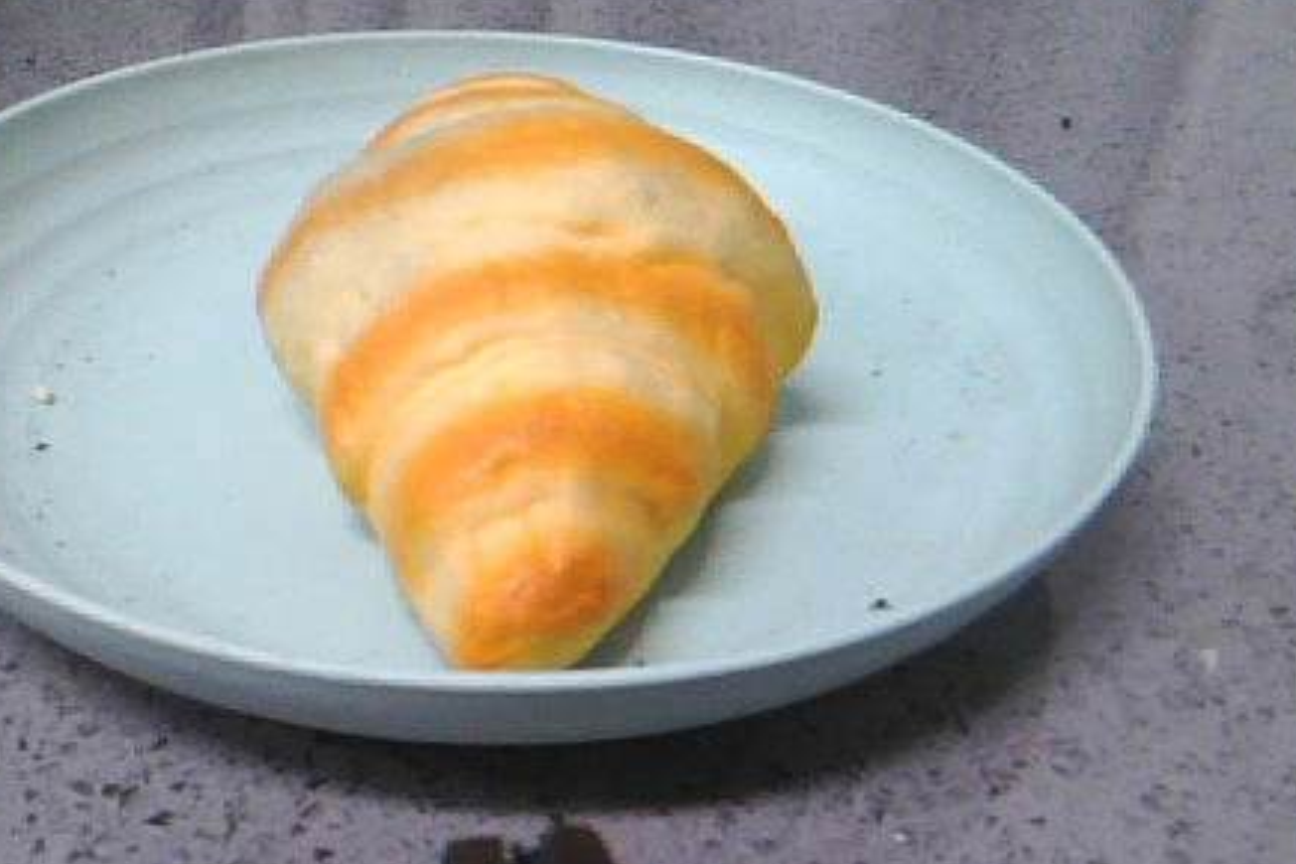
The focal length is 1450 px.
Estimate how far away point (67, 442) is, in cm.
23.2
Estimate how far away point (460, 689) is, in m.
0.159
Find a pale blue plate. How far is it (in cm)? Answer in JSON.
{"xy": [25, 430], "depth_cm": 23.3}
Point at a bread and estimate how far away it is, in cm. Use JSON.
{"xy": [540, 344], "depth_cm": 19.3}
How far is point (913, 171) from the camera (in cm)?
28.2
